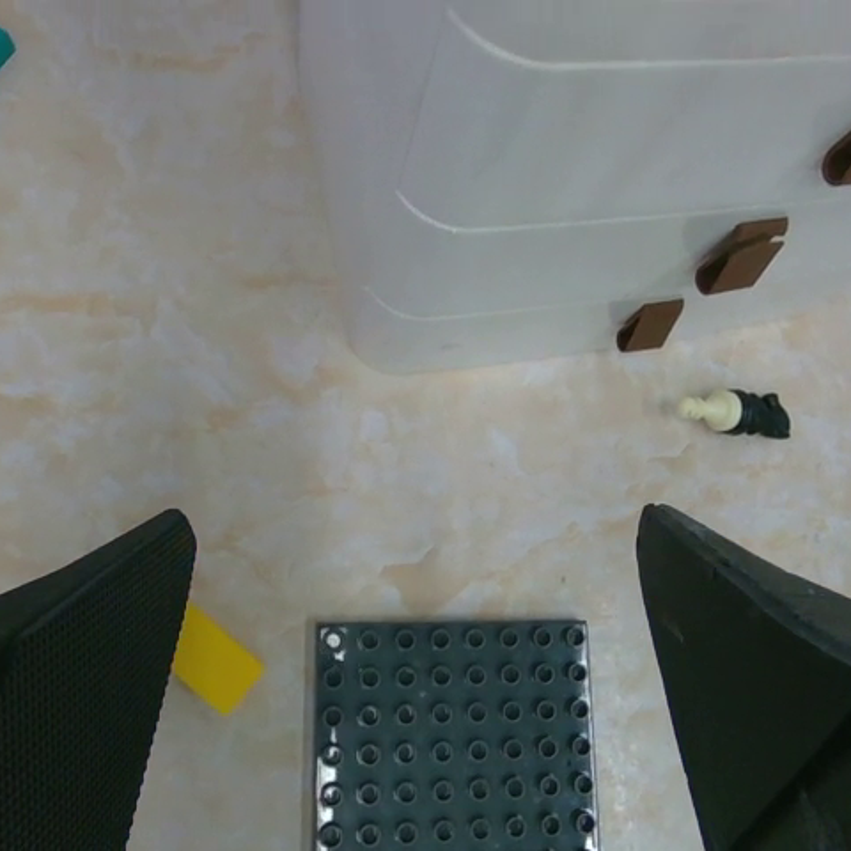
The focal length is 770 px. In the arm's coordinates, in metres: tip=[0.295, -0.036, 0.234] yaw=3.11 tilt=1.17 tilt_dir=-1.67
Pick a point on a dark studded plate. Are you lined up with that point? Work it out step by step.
Dark studded plate: at (452, 736)
Spot straight below the gripper: (340, 602)
Gap right in the picture ≈ 0.051 m
Gap up in the picture ≈ -0.058 m
Picture right, in the arm's axes = (cos(yaw), sin(yaw)) = (cos(3.11), sin(3.11)) = (-1.000, 0.032)
Picture up, in the arm's axes = (-sin(yaw), cos(yaw)) = (-0.032, -1.000)
Move = gap right × picture right + gap up × picture up = 0.051 × (-1.000, 0.032) + (-0.058) × (-0.032, -1.000) = (-0.049, 0.060) m
Goal = tip + move = (0.295, -0.036) + (-0.049, 0.060) = (0.246, 0.024) m
Distance to move = √((-0.049)² + 0.060²) = 0.077 m
Lined up (within 0.02 m)? 0.077 ≥ 0.02, so no
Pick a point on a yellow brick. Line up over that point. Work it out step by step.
Yellow brick: at (213, 656)
Spot straight below the gripper: (340, 602)
Gap right in the picture ≈ -0.053 m
Gap up in the picture ≈ -0.024 m
Picture right, in the arm's axes = (cos(yaw), sin(yaw)) = (cos(3.11), sin(3.11)) = (-1.000, 0.032)
Picture up, in the arm's axes = (-sin(yaw), cos(yaw)) = (-0.032, -1.000)
Move = gap right × picture right + gap up × picture up = -0.053 × (-1.000, 0.032) + (-0.024) × (-0.032, -1.000) = (0.054, 0.022) m
Goal = tip + move = (0.295, -0.036) + (0.054, 0.022) = (0.349, -0.014) m
Distance to move = √(0.054² + 0.022²) = 0.058 m
Lined up already (within 0.02 m)? 0.058 ≥ 0.02, so no
